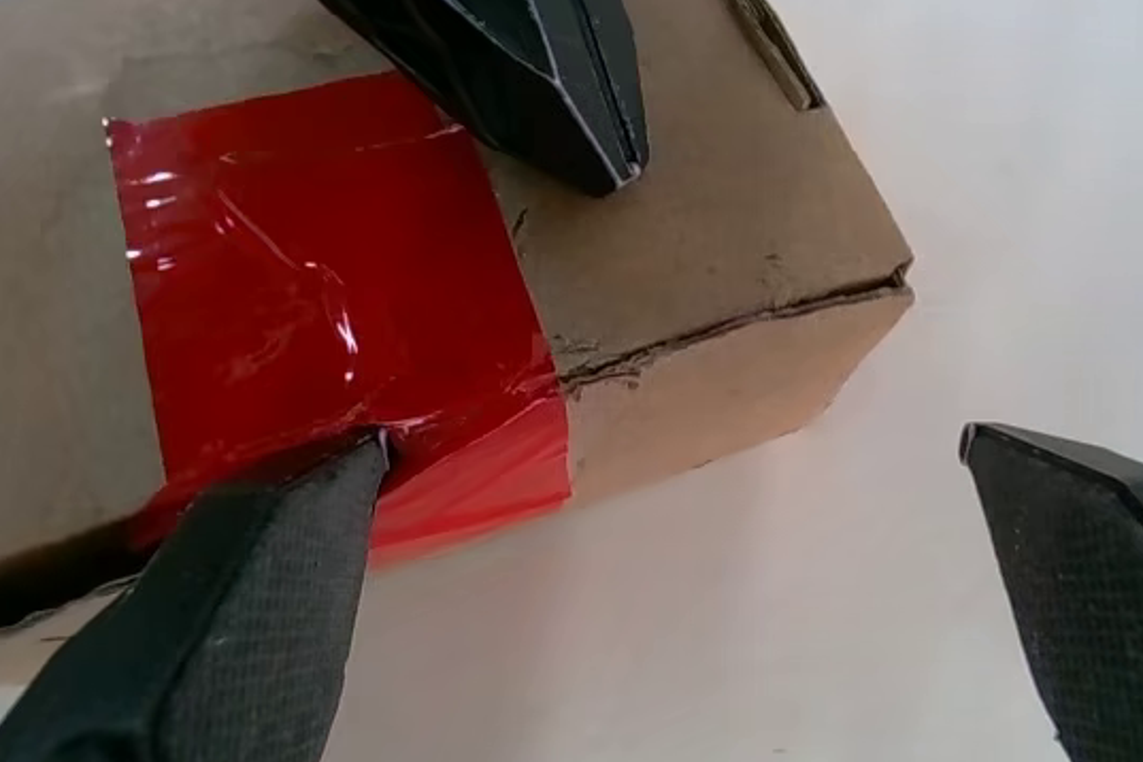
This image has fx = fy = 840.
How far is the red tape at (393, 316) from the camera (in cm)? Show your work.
True size ~ 4.7 cm
Endpoints: (142, 334), (533, 307)
Apparent size = sqrt((533 - 142)**2 + (334 - 307)**2) = 392 px
Distance = focal length * true size / apparent size = 840 * 4.7 / 392 = 10.1 cm
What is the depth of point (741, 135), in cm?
11.6
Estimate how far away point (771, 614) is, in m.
0.14
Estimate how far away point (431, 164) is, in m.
0.11
